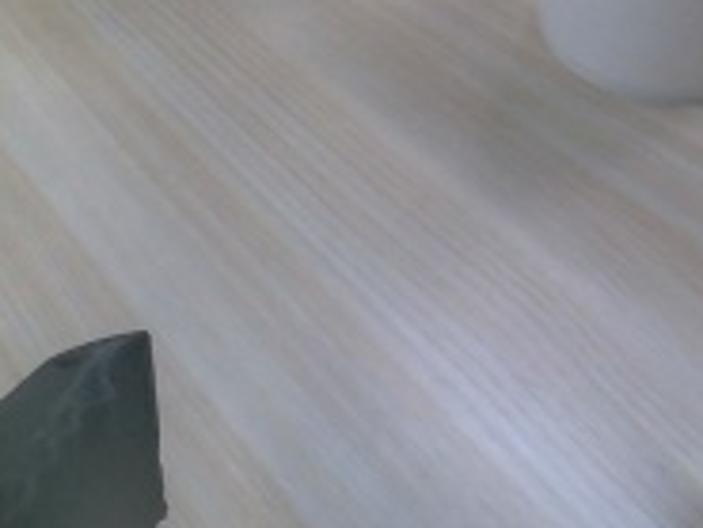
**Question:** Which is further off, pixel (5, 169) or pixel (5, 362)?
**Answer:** pixel (5, 169)

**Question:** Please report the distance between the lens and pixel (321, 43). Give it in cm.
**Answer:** 18.9 centimetres

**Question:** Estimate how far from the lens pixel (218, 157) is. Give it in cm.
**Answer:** 17.4 centimetres

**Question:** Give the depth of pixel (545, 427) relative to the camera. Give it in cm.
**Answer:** 13.0 centimetres

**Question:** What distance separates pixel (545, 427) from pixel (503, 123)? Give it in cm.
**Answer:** 6.7 centimetres

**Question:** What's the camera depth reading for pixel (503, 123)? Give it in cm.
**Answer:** 16.9 centimetres

